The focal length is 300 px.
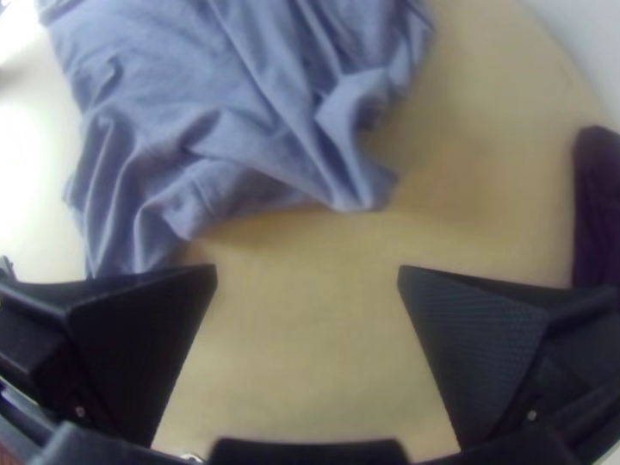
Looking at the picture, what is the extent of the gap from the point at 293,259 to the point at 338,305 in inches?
1.96

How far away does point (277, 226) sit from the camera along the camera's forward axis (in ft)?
0.733

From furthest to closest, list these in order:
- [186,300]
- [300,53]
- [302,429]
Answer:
1. [302,429]
2. [300,53]
3. [186,300]

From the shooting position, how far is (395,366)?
22.4cm

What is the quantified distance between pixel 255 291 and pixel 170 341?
0.484 ft

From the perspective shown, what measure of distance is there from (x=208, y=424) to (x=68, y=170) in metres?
0.282

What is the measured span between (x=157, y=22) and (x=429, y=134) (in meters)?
0.296

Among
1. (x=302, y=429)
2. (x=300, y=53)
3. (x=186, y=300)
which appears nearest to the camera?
(x=186, y=300)

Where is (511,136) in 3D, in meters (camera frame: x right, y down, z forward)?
(0.196, -0.087, 0.227)

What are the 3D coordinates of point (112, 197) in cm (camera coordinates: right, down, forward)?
(-16.7, -2.5, 20.9)

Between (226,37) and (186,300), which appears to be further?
(226,37)

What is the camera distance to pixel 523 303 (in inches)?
1.86

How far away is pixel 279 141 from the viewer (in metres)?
0.186

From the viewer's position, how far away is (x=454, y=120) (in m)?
0.226

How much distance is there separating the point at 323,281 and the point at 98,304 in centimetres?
18.5

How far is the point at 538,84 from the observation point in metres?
0.229

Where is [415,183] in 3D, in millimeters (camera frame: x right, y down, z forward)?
(85, -38, 225)

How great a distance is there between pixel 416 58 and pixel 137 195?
26.0 centimetres

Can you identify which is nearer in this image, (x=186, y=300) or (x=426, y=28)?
(x=186, y=300)

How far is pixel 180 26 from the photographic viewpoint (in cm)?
21.9

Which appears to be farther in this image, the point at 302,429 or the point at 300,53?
the point at 302,429

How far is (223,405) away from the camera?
0.221 meters

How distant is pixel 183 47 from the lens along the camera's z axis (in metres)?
0.217
